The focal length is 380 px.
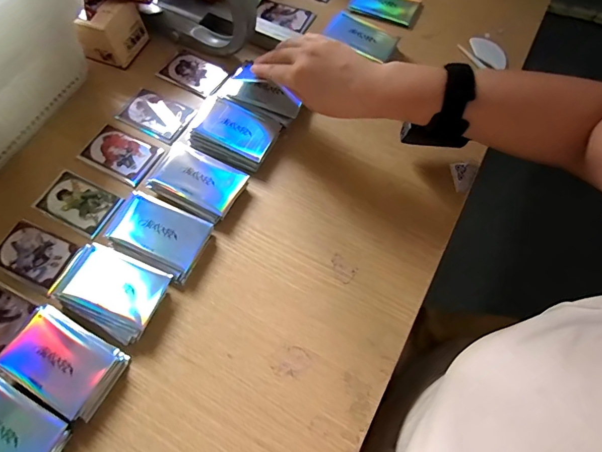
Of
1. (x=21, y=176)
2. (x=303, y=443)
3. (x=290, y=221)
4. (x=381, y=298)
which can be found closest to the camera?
(x=303, y=443)

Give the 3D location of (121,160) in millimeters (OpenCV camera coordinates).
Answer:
(-224, -81, 469)

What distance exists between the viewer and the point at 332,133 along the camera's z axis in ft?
1.56

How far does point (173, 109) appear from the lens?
49.8 cm

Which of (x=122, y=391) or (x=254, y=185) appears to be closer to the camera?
(x=122, y=391)

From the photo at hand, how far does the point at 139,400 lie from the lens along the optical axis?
358 millimetres

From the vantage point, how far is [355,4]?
1.887 ft

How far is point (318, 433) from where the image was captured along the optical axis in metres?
0.34

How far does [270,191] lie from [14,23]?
0.31m

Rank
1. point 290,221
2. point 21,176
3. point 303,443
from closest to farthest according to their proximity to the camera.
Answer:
point 303,443 < point 290,221 < point 21,176

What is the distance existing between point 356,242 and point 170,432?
259 millimetres

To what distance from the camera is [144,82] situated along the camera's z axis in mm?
523

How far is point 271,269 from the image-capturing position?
0.41 m

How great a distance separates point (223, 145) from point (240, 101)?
0.07 meters

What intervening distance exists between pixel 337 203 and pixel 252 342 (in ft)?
0.59

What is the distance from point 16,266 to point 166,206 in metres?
0.17

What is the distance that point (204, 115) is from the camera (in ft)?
1.56

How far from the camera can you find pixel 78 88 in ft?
1.72

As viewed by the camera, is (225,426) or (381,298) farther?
(381,298)

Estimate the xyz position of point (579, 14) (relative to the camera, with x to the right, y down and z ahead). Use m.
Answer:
(0.850, -0.645, 1.156)

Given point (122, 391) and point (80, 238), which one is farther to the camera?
point (80, 238)

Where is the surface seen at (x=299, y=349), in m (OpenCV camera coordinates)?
(-0.002, 0.121, 0.372)

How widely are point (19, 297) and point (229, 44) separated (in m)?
0.39
